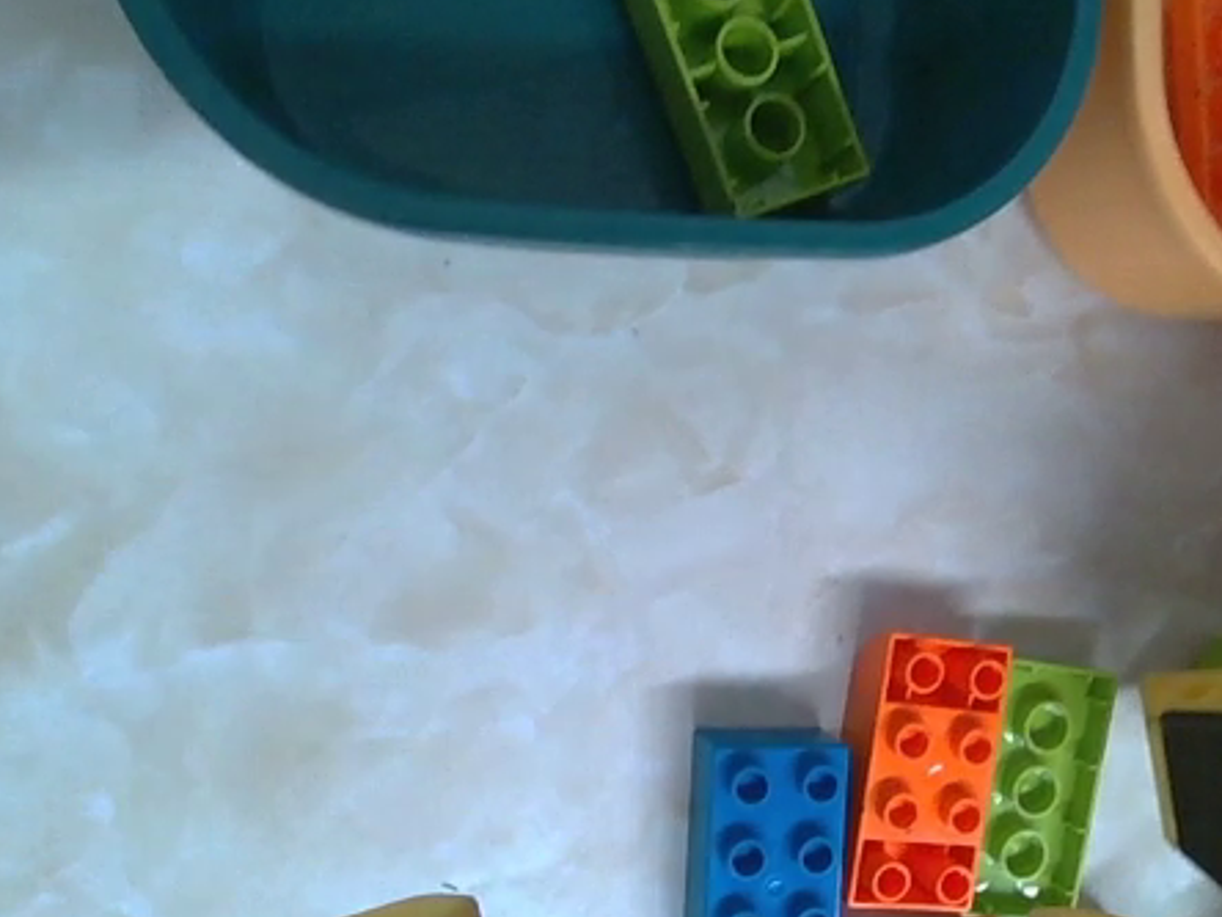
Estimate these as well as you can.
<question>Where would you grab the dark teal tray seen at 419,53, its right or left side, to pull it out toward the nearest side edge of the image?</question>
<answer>left</answer>
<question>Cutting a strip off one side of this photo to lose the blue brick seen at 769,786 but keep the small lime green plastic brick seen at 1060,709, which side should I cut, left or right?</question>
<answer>left</answer>
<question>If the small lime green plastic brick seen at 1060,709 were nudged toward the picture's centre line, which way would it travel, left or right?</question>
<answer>left</answer>
